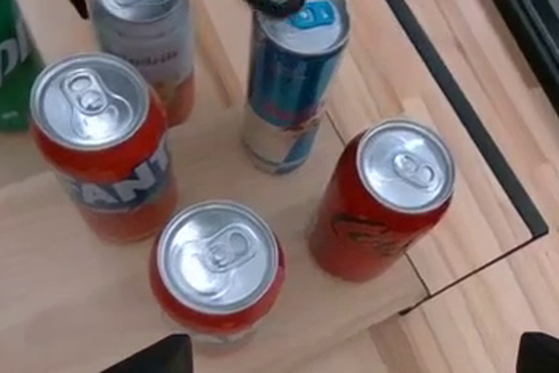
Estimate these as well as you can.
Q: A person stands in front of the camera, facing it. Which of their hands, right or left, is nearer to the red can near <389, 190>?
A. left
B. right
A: A
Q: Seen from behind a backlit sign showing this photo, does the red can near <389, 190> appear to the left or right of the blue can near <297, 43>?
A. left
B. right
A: A
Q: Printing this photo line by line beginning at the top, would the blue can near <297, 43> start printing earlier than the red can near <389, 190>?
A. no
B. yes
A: B
